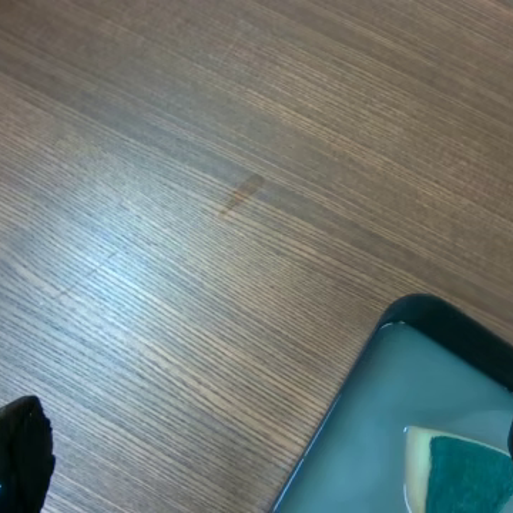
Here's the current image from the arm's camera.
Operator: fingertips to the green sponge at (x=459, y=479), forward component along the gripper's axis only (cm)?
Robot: Approximately 8.4 cm.
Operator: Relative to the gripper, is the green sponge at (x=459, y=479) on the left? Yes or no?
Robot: No
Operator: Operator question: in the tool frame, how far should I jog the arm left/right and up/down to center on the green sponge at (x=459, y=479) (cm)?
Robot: Right: 8.8 cm, down: 12.5 cm.
